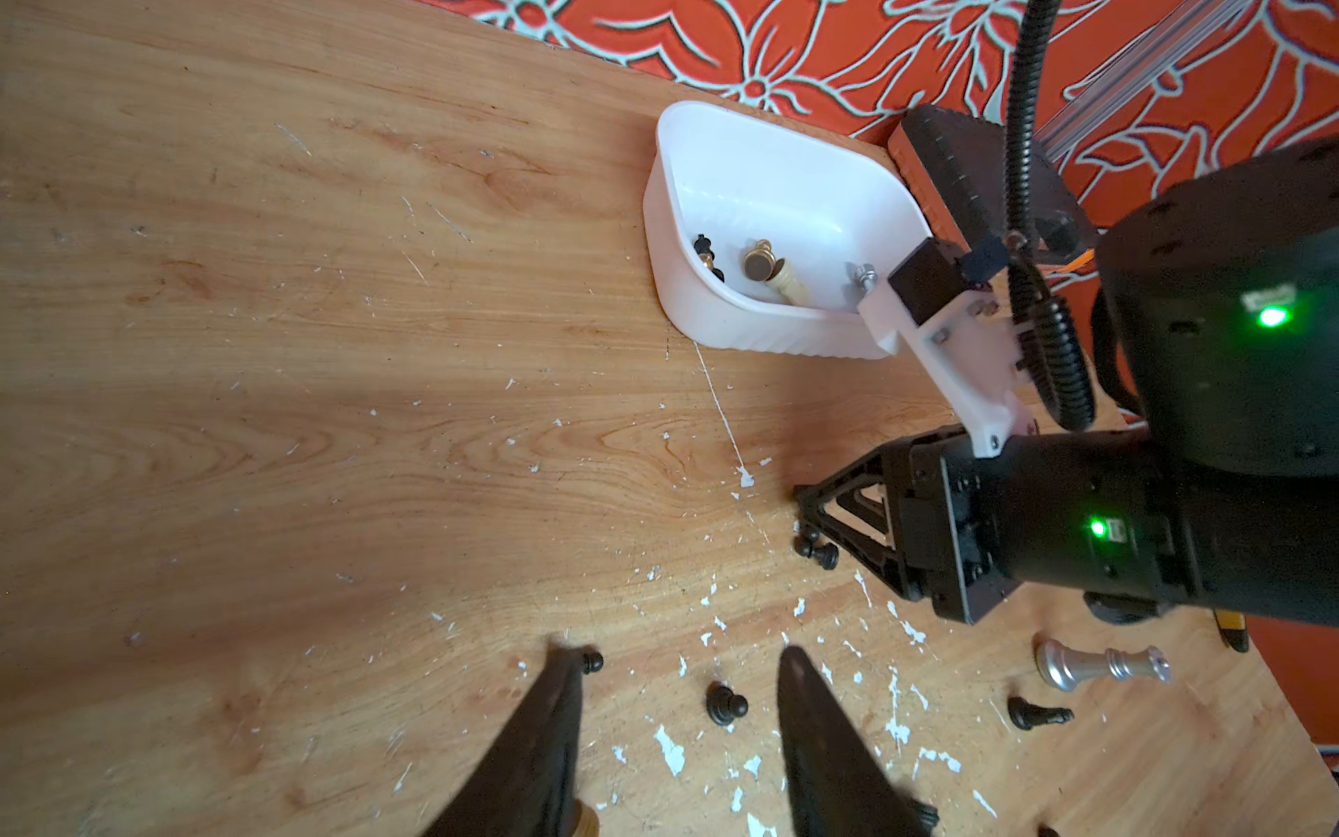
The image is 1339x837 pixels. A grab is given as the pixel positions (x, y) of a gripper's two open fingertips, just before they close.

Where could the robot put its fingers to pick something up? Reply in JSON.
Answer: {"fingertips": [[718, 658], [727, 758]]}

